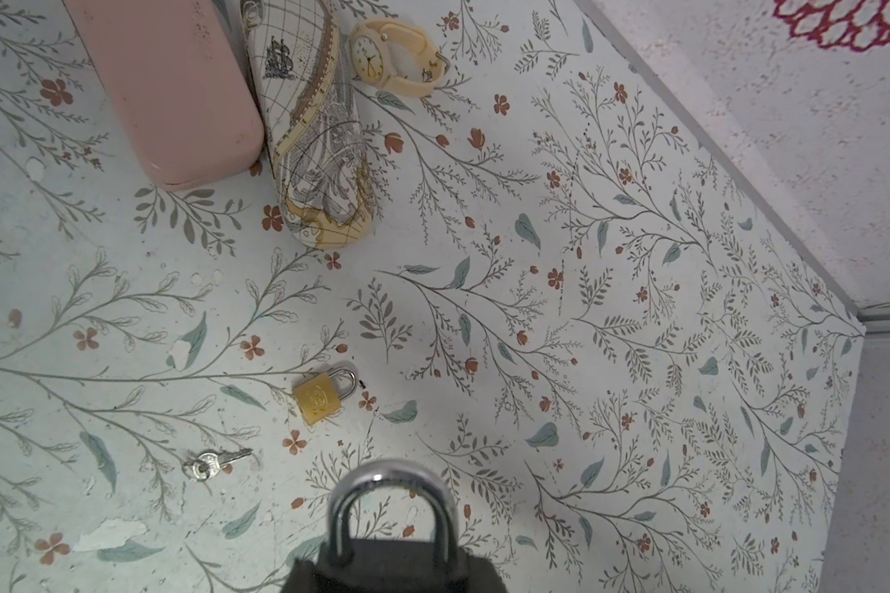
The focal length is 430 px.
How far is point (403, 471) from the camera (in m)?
0.084
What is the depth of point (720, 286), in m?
0.461
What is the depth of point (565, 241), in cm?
37.8
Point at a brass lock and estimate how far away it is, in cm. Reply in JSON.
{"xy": [318, 396], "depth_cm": 27.5}
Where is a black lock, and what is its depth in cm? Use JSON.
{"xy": [391, 588], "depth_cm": 8.0}
